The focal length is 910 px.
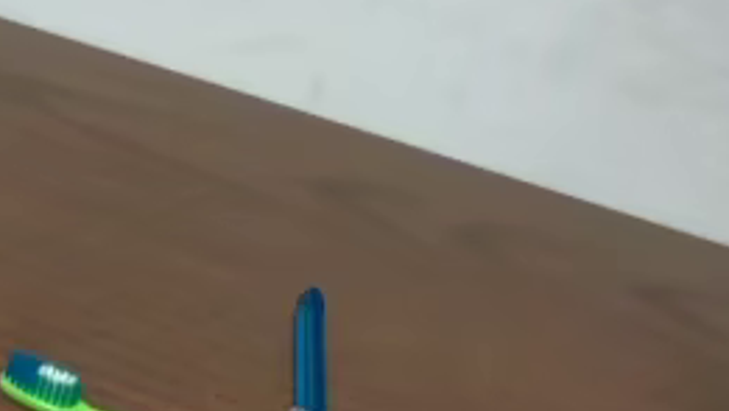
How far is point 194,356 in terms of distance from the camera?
14.54 inches

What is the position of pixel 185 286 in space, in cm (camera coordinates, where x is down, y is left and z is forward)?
(3.7, 8.3, 40.9)

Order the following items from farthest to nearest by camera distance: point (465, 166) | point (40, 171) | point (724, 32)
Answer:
point (465, 166) > point (724, 32) > point (40, 171)

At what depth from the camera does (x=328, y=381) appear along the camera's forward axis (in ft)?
1.255

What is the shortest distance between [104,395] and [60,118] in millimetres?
229

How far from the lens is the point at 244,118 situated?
0.584 meters

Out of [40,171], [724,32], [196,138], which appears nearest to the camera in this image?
[40,171]

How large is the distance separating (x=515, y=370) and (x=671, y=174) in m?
0.248

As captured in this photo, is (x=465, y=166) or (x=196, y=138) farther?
(x=465, y=166)

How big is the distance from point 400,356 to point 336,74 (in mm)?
251

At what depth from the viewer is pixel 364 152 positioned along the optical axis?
0.596 metres

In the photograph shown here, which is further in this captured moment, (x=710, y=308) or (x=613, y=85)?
(x=613, y=85)

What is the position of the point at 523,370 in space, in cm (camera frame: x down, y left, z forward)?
(7.8, -7.4, 43.5)

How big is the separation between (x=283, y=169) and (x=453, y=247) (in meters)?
0.110

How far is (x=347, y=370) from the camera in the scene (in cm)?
39.5

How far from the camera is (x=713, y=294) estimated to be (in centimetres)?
57.0

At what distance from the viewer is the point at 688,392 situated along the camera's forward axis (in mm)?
464

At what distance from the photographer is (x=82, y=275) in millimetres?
393

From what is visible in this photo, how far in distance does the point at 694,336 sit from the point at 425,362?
182 mm

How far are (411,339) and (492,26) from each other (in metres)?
0.241

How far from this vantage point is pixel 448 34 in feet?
1.941

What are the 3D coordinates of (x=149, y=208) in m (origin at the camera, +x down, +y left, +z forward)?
(0.001, 0.111, 0.457)

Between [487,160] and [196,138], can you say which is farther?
[487,160]
